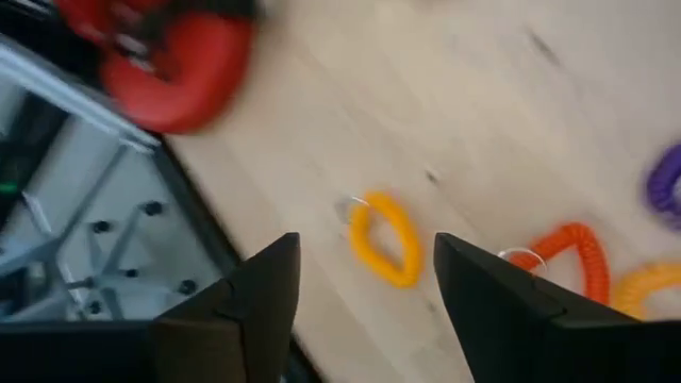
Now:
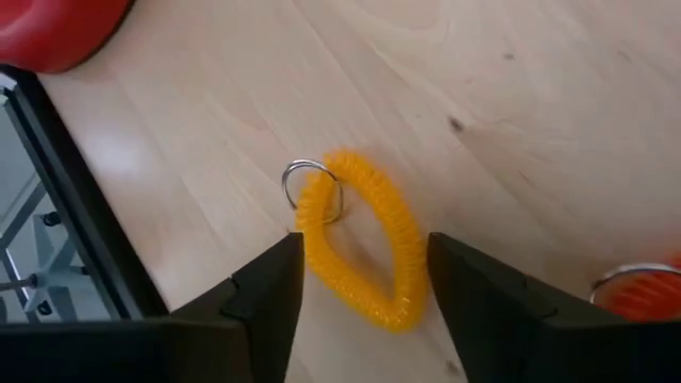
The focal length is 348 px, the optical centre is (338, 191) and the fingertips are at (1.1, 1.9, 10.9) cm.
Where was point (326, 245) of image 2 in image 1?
[365, 244]
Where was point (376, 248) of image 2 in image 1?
[393, 245]
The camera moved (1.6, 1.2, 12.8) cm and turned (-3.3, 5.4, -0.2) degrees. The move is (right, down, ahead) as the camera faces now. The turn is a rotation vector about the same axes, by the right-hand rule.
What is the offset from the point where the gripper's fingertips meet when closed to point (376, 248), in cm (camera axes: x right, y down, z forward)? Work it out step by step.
In image 1: (393, 245)
Lens distortion: too large to triangulate
Depth ≈ 9.1 cm
Right of the camera = (x − centre x) × depth ÷ focal length = (376 − 338) × 9.1 ÷ 348 = 1.0 cm
Down from the camera = (y − centre y) × depth ÷ focal length = (248 − 191) × 9.1 ÷ 348 = 1.5 cm
From the fingertips = (right, down, depth) − fingertips = (1.0, 1.5, 9.1) − (1.1, 1.9, 10.9) = (-0.1, -0.4, -1.8) cm
If I closed now, would that point be between the fingertips? yes
